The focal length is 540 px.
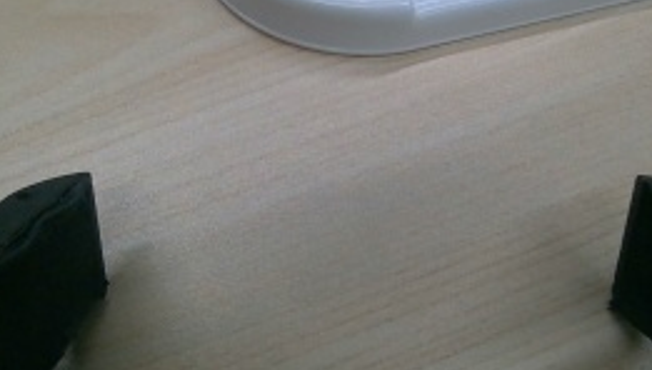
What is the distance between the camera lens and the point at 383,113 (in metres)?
0.114

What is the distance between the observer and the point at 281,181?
10.8 centimetres

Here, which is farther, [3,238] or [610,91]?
[610,91]

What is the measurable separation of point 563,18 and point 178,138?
9.1 cm

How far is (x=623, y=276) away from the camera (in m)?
0.088

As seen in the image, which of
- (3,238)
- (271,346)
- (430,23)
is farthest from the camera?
(430,23)

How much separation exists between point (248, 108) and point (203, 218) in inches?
1.02

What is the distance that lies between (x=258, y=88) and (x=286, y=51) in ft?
0.038

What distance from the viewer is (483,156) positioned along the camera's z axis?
111mm

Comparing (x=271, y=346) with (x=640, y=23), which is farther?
(x=640, y=23)

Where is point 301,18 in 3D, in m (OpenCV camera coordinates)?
(-0.005, -0.036, 0.115)

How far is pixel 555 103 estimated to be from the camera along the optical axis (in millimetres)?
116

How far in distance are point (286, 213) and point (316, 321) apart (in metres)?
0.021

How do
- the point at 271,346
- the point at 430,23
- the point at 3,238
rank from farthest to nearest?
the point at 430,23 > the point at 271,346 > the point at 3,238

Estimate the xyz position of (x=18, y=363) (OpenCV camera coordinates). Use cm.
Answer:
(-3.9, 2.3, 6.8)

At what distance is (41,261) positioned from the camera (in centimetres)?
7.2

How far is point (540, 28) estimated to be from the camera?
4.90 inches

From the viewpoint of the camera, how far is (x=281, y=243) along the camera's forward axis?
0.103m

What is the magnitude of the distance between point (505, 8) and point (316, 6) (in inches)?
1.65

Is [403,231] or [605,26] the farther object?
[605,26]

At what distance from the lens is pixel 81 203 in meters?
0.081

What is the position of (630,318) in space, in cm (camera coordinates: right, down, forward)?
(5.2, 2.3, 9.4)

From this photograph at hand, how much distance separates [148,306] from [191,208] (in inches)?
0.78
